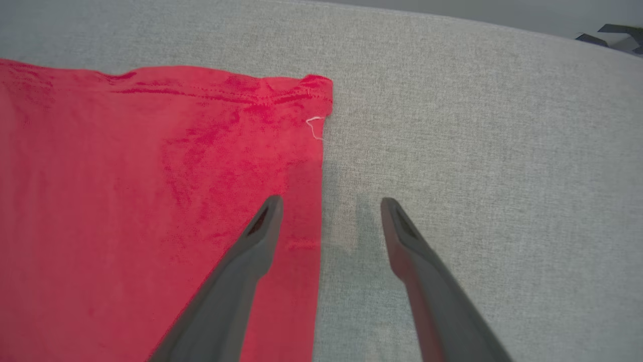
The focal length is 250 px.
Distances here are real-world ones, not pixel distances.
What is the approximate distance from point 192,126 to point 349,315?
16.0 cm

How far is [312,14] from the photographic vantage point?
17.5 cm

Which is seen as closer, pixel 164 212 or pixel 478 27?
pixel 164 212

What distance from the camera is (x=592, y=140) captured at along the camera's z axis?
17.0cm

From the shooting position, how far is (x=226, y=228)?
0.511ft

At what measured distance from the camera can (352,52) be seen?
171 mm

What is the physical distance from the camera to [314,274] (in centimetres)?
15.5

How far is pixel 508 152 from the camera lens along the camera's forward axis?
0.166 meters

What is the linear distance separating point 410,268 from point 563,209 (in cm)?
16.7

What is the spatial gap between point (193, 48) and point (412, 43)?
15.5 centimetres

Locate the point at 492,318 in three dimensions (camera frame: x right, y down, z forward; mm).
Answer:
(114, 91, 159)

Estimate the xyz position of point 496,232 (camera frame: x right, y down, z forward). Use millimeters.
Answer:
(116, 35, 161)

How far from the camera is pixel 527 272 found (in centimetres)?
16.1

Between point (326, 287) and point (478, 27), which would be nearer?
point (326, 287)

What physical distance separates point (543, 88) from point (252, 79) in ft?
0.686

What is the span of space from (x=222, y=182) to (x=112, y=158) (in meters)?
0.075

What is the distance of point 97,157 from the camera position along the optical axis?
15.8 centimetres

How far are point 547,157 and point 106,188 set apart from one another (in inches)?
11.77

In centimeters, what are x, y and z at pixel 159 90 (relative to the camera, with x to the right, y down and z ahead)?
(-10.9, -6.1, 16.4)

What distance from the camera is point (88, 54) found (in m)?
0.166
